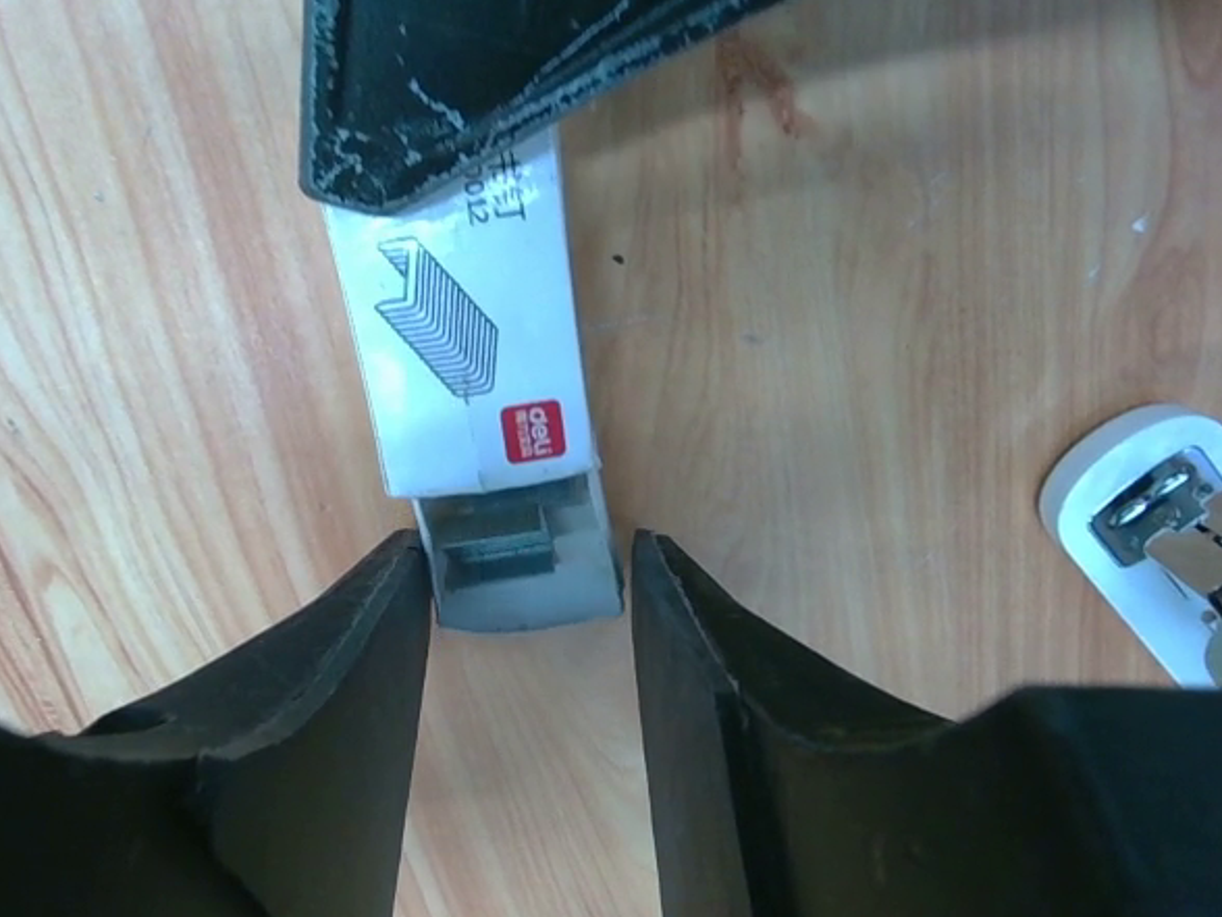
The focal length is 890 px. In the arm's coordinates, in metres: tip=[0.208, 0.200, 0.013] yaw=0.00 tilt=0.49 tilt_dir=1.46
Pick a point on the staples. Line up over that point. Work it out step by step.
Staples: pixel (497, 539)
Where the gripper would land: (495, 556)
Error right in the picture ~ 0.000 m
Error up in the picture ~ 0.009 m
Picture right, in the arm's axes = (cos(yaw), sin(yaw)) = (cos(0.00), sin(0.00)) = (1.000, 0.000)
Picture up, in the arm's axes = (-sin(yaw), cos(yaw)) = (0.000, 1.000)
Move = error right * picture right + error up * picture up = 0.000 * (1.000, 0.000) + 0.009 * (0.000, 1.000) = (0.000, 0.009) m
Target = tip + move = (0.208, 0.200) + (0.000, 0.009) = (0.208, 0.209) m
Distance to move = sqrt(0.000**2 + 0.009**2) = 0.009 m
Lined up before moving (within 0.02 m)? 0.009 < 0.02, so yes
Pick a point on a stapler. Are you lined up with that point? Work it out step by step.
Stapler: pixel (1156, 527)
Where the gripper would land: (495, 556)
Error right in the picture ~ 0.106 m
Error up in the picture ~ 0.007 m
Picture right, in the arm's axes = (cos(yaw), sin(yaw)) = (cos(0.00), sin(0.00)) = (1.000, 0.000)
Picture up, in the arm's axes = (-sin(yaw), cos(yaw)) = (0.000, 1.000)
Move = error right * picture right + error up * picture up = 0.106 * (1.000, 0.000) + 0.007 * (0.000, 1.000) = (0.106, 0.007) m
Target = tip + move = (0.208, 0.200) + (0.106, 0.007) = (0.314, 0.207) m
Distance to move = sqrt(0.106**2 + 0.007**2) = 0.106 m
Lined up (within 0.02 m)? 0.106 >= 0.02, so no
